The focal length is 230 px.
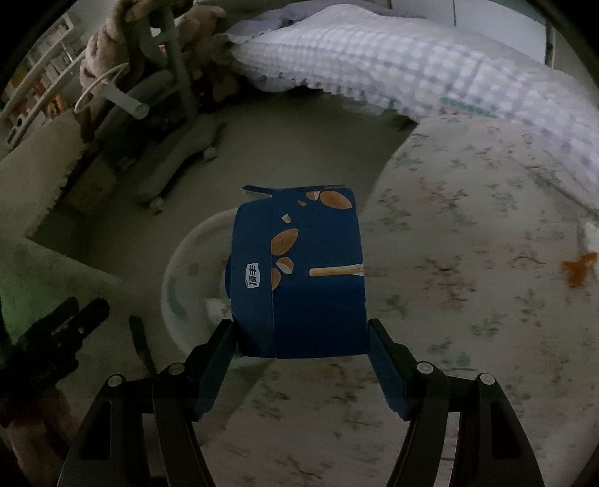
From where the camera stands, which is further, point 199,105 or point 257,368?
point 199,105

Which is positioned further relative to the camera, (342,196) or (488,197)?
(488,197)

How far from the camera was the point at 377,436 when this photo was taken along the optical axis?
12.7 cm

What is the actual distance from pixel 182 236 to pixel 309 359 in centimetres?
70.4

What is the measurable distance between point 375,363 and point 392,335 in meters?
0.077

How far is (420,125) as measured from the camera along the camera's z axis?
0.254 metres

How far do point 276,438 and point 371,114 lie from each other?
96.7 centimetres

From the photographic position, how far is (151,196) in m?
0.780

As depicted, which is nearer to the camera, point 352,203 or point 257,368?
point 352,203

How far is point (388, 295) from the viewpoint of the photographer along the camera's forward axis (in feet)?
0.581

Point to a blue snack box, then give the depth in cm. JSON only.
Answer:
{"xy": [299, 277], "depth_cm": 11.3}

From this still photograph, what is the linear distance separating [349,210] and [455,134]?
0.256 meters

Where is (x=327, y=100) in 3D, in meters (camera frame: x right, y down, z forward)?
(0.125, -0.769, 0.890)

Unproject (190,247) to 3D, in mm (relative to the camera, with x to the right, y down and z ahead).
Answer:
(-142, -21, 272)

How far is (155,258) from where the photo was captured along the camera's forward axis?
0.709 m

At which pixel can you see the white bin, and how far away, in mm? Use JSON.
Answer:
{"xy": [175, 277], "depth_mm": 261}

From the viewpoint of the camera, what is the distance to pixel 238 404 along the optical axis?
170 millimetres

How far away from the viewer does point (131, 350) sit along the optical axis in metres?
0.481

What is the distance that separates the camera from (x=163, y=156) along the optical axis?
0.840 metres
